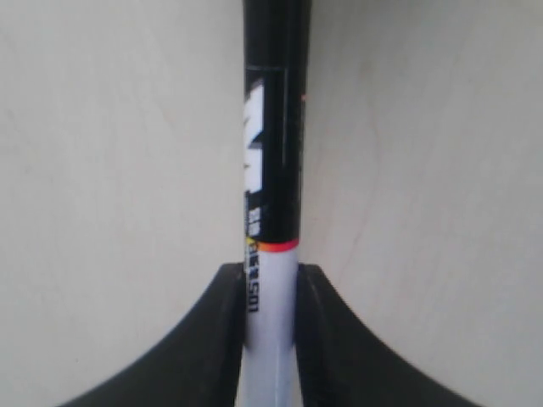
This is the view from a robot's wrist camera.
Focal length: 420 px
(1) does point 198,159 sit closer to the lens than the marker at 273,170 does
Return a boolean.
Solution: false
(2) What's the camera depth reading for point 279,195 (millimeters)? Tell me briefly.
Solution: Point 279,195 sits 90 millimetres from the camera.
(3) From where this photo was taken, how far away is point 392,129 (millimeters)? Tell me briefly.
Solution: The depth of point 392,129 is 120 millimetres.
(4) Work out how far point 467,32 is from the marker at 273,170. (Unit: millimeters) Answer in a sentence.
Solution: In the real scene, point 467,32 and the marker at 273,170 are separated by 60 millimetres, point to point.
